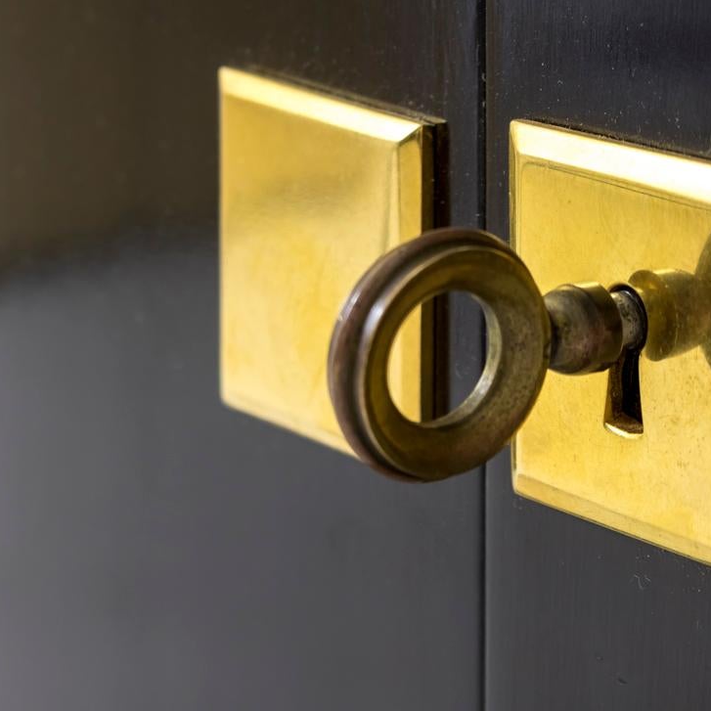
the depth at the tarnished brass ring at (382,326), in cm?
28.1cm or so.
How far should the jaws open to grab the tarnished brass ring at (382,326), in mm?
Somewhere near 27mm.
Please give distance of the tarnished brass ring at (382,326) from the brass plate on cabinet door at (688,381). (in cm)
About 4.1cm, straight-line.
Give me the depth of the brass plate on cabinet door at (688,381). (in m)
Roughly 0.302m.
